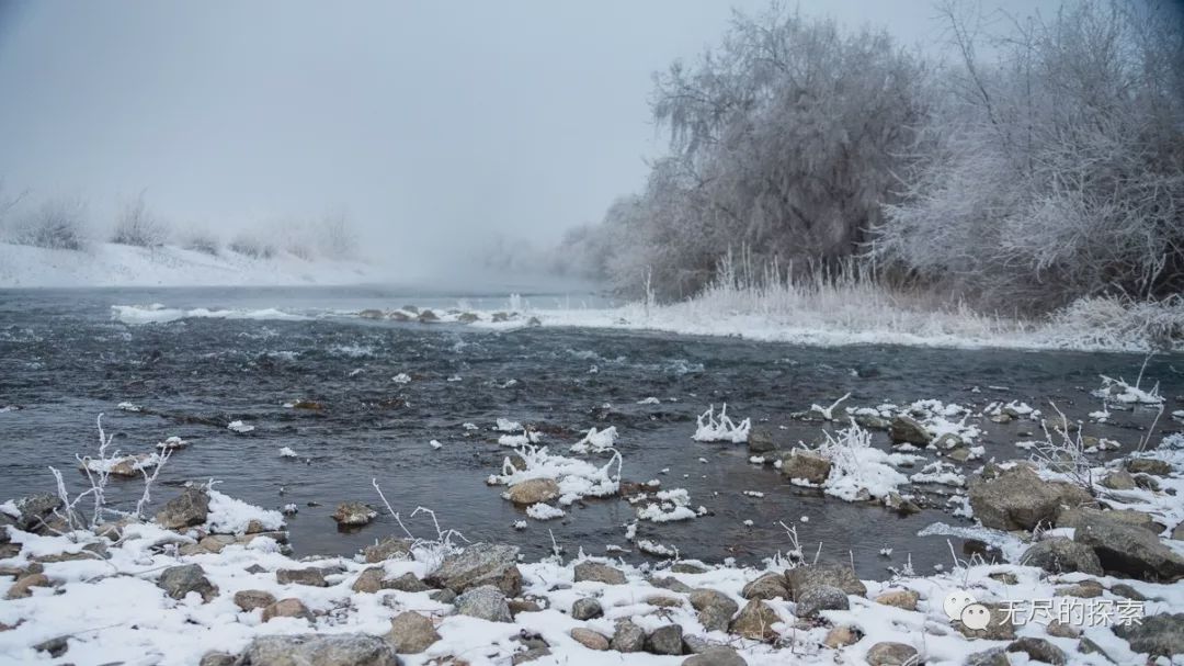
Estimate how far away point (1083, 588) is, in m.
3.537
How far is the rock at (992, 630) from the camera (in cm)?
316.0
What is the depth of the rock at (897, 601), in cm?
352.5
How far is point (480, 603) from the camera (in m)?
3.242
